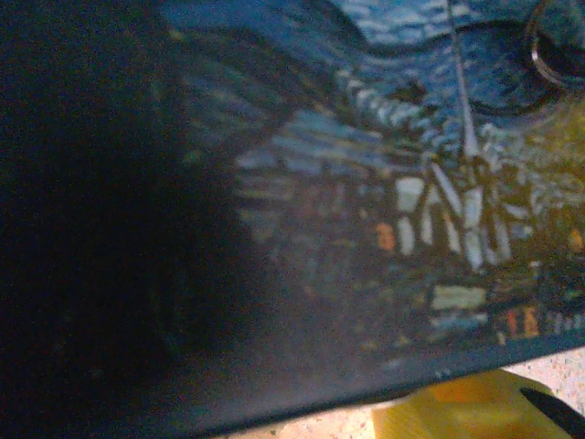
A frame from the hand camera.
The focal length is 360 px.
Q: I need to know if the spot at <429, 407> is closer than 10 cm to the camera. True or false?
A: True
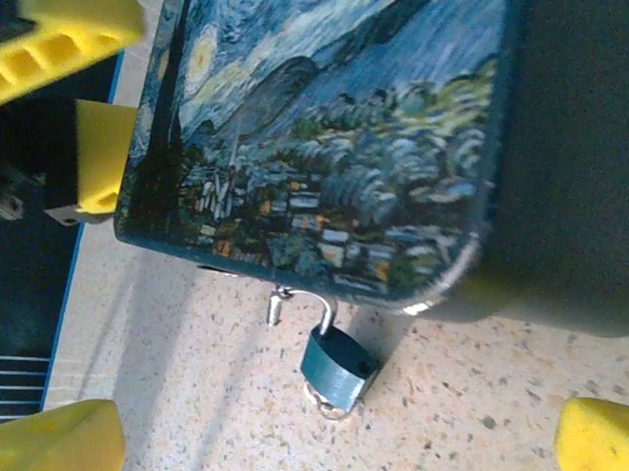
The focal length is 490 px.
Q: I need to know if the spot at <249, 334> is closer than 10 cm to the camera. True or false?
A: False
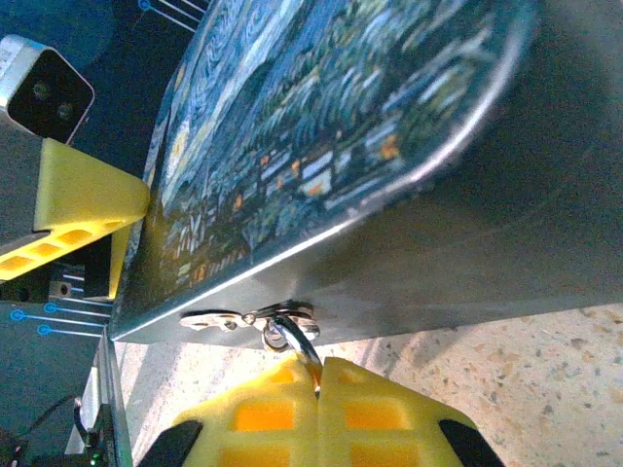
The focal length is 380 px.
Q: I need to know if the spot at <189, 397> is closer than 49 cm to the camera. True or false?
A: True
